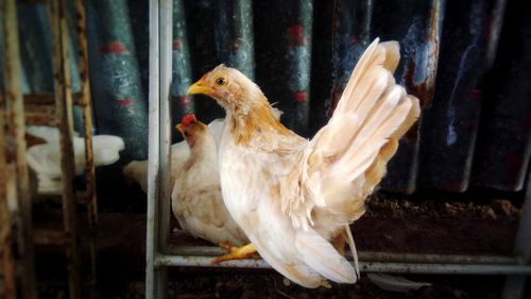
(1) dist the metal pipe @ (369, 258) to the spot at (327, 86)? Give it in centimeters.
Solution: 28.2 cm.
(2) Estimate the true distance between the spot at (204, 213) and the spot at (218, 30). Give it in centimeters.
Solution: 28.1 cm.
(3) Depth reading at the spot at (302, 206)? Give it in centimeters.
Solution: 54.4 cm.
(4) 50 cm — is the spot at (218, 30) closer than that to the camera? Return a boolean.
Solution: False
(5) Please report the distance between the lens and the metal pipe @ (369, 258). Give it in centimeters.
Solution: 66.9 cm.
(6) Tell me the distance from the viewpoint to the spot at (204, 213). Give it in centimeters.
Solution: 71.8 cm.
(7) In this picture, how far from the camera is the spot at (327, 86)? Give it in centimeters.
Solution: 77.3 cm.
